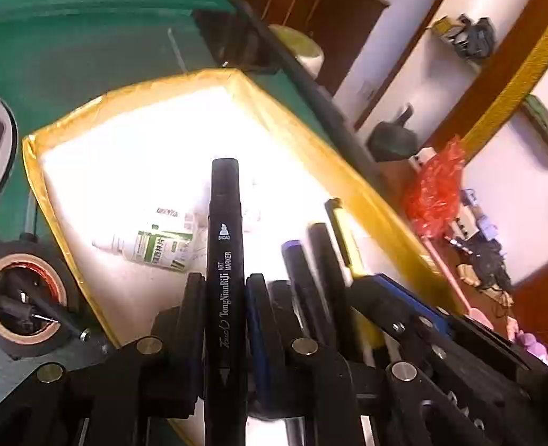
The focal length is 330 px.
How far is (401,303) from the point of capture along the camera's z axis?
14.8 centimetres

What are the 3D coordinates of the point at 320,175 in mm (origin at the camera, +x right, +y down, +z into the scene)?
(37, -37, 253)

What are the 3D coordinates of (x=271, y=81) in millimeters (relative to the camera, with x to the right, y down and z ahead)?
(1, -165, 357)

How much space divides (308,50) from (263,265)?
1085mm

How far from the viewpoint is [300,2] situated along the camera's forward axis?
3.704 ft

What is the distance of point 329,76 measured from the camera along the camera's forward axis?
1.541 metres

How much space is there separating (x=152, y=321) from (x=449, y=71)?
1.331 m

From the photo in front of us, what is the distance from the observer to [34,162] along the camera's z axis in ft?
0.498

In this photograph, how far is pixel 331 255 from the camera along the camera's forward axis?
23.3cm

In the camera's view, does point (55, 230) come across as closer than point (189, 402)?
No

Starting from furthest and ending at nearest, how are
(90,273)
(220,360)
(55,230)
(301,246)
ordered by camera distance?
(301,246) > (90,273) > (55,230) > (220,360)

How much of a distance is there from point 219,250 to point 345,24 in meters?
1.497

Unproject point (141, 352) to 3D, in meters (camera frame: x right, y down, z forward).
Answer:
(-0.033, 0.034, 0.074)

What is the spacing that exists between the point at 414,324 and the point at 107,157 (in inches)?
8.27

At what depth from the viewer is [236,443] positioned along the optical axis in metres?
0.091

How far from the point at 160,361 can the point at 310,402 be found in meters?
0.038

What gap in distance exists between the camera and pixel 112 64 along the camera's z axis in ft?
0.907

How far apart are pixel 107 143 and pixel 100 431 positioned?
0.657 ft

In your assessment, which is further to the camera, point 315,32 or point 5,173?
point 315,32

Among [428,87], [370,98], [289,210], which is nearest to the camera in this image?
[289,210]

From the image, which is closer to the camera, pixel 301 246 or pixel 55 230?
pixel 55 230

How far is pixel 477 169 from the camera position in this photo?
1.046m

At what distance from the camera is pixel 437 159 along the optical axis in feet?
2.870
